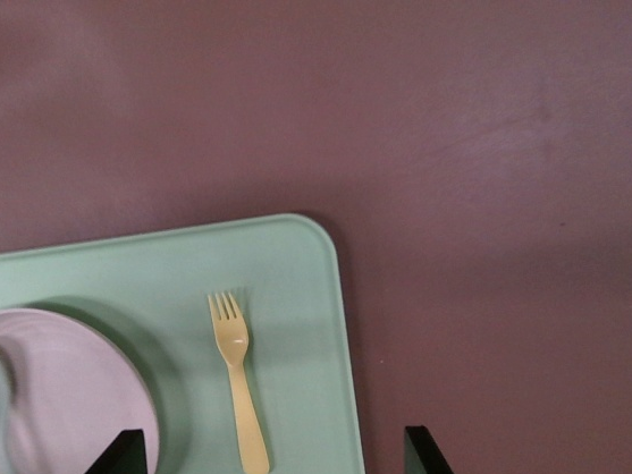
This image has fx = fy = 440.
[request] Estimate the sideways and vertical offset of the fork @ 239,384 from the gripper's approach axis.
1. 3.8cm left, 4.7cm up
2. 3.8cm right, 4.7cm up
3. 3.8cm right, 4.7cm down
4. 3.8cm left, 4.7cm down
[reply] 4. 3.8cm left, 4.7cm down
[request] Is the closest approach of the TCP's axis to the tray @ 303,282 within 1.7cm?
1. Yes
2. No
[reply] 2. No
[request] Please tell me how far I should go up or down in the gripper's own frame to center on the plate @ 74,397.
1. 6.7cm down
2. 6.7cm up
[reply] 1. 6.7cm down
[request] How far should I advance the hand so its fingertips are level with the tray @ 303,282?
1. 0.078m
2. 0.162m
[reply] 2. 0.162m
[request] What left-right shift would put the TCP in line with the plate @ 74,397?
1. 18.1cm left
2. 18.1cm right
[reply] 1. 18.1cm left
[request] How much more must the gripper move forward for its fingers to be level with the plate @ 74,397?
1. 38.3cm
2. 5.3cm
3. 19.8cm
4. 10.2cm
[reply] 3. 19.8cm
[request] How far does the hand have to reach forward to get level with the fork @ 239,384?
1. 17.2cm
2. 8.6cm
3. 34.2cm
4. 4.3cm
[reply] 1. 17.2cm
